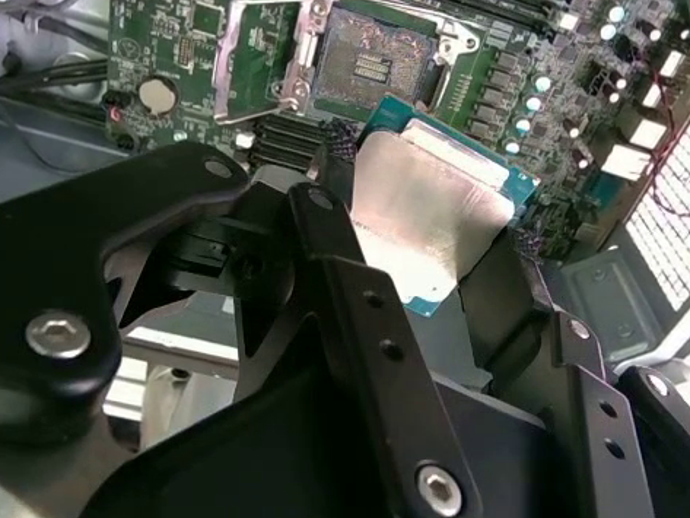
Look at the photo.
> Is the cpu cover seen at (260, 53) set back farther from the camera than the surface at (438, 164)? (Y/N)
Y
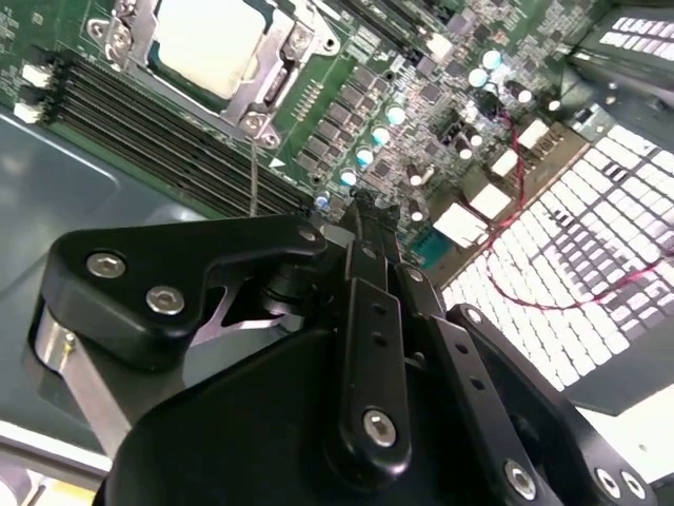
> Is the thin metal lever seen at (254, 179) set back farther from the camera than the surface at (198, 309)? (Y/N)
Y
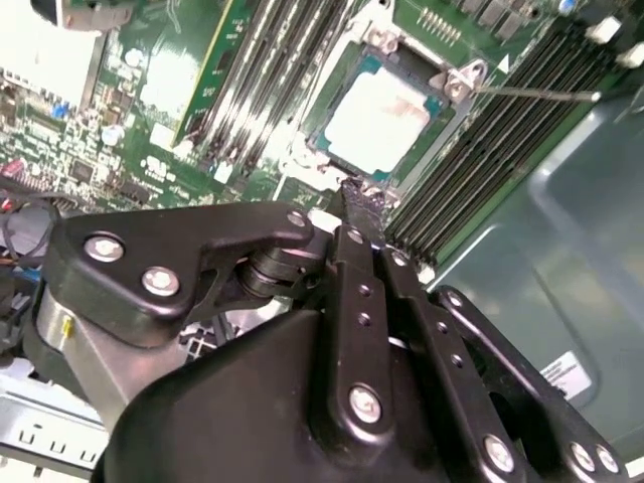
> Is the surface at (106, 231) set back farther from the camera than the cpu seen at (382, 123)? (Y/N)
N
